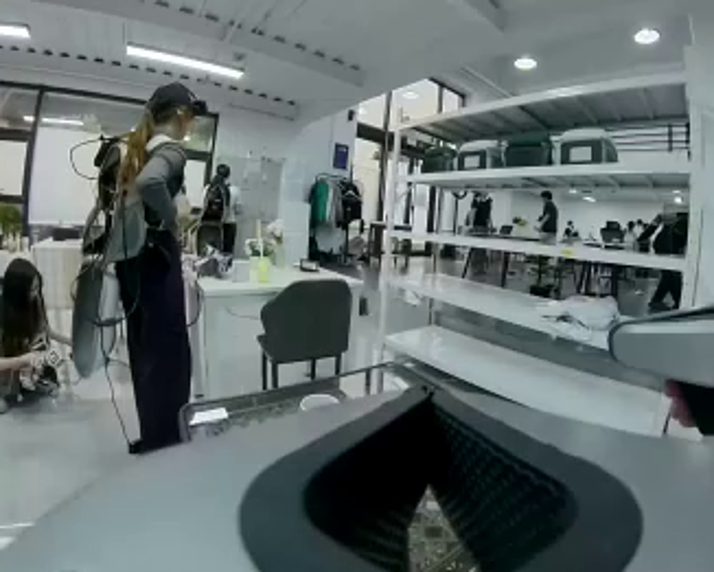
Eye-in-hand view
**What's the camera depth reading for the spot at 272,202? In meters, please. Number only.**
4.85

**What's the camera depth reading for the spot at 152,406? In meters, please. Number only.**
1.26

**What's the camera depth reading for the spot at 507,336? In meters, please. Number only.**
2.48

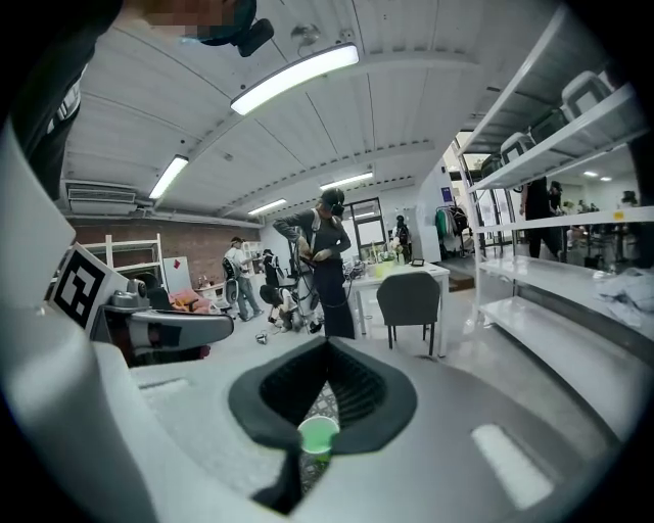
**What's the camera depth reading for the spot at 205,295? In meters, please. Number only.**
3.01

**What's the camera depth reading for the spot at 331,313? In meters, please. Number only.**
1.16

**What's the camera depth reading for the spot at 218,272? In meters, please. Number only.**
3.84

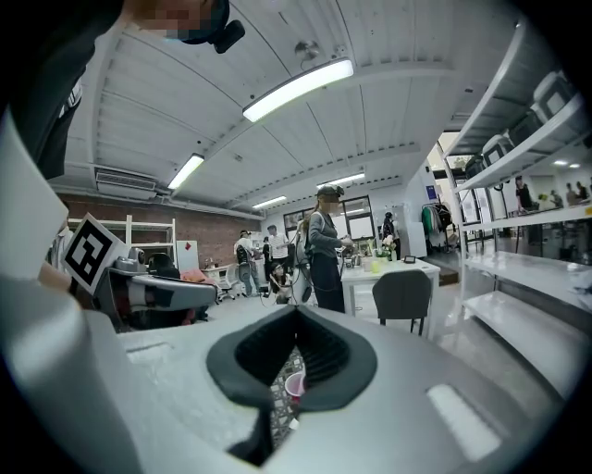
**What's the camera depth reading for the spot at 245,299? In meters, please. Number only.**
2.98

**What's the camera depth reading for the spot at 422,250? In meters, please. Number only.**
3.20

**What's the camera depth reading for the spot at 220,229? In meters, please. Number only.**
4.32

